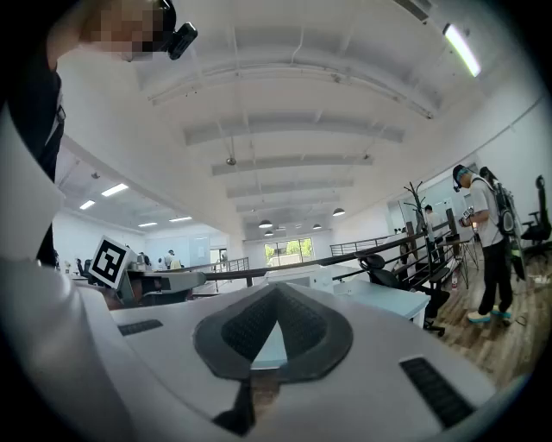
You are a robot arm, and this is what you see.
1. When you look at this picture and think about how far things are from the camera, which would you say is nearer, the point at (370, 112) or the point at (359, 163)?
point at (370, 112)
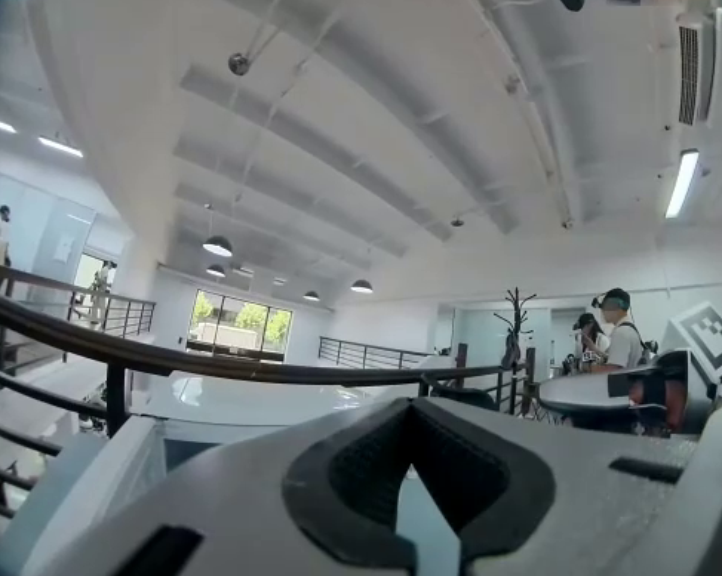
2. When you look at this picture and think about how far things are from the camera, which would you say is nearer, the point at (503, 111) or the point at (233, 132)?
point at (503, 111)
